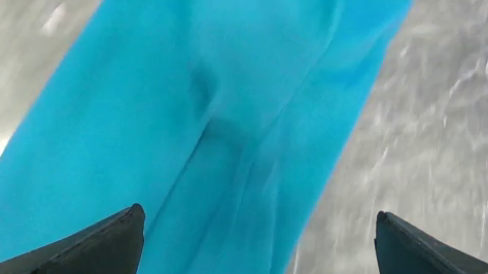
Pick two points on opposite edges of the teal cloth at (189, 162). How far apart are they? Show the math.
Physical size ≈ 22.1 cm
Opposite edges: (40, 97), (309, 214)
Apparent size = √((309 − 40)² + (214 − 97)²) = 293 px
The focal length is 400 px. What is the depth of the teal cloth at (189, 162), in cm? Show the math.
Depth = focal length × physical size / apparent size = 400 × 22.1 / 293 = 30.2 cm
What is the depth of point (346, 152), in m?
0.370
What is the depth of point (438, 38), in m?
0.420
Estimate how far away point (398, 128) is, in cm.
39.6
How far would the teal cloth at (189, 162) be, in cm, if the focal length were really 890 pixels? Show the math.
Depth = focal length × physical size / apparent size = 890 × 22.1 / 293 = 67.1 cm
